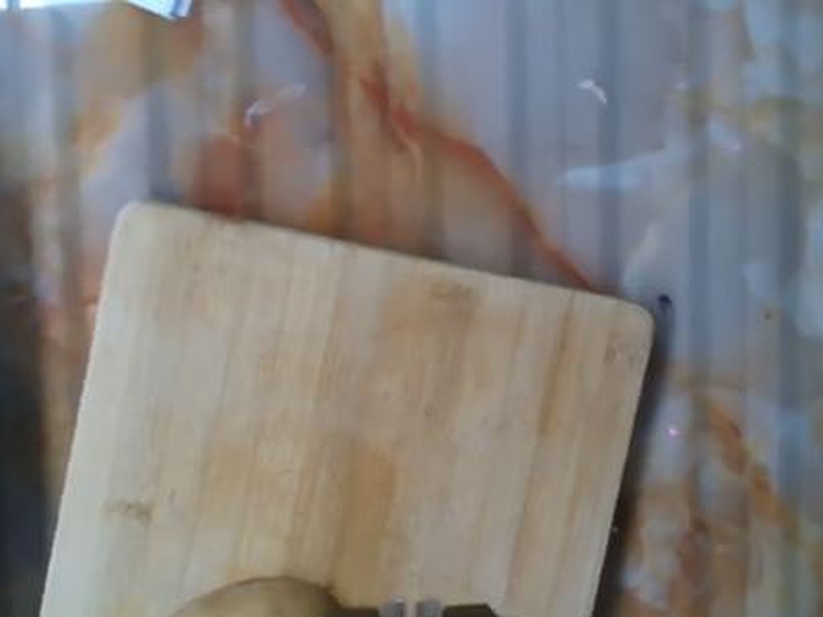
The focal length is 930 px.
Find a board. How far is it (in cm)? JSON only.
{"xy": [357, 403], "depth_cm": 40.5}
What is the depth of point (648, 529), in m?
0.427
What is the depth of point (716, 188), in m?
0.418
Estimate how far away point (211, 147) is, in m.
0.413
